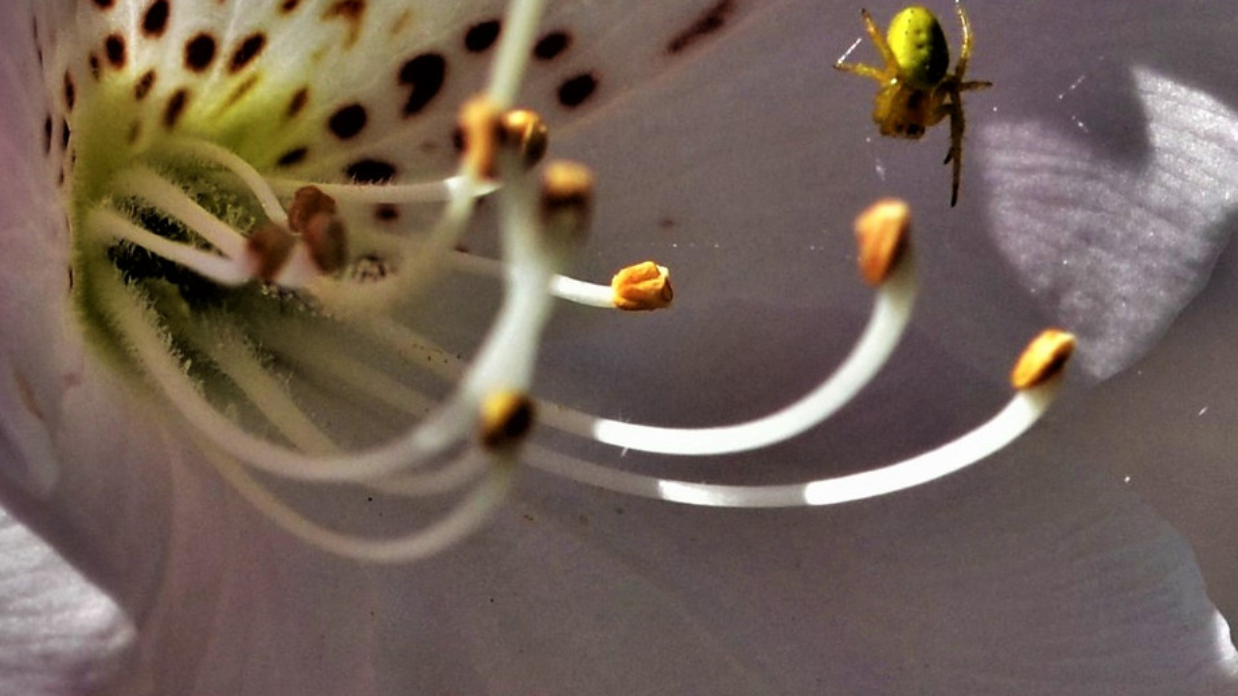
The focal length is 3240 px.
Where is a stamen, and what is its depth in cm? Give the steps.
Pixel: (823, 489)
Edge pixels: (532, 464), (1050, 405)
Size in the image = sqrt((1050 - 532)**2 + (464 - 405)**2) = 521 px
Real size ~ 2.0 cm
Distance = focal length * real size / size in the image = 3240 * 2.0 / 521 = 12.4 cm
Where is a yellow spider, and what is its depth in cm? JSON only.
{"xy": [918, 79], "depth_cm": 12.7}
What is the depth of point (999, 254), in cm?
13.5
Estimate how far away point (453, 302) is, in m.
0.14
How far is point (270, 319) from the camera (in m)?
0.14
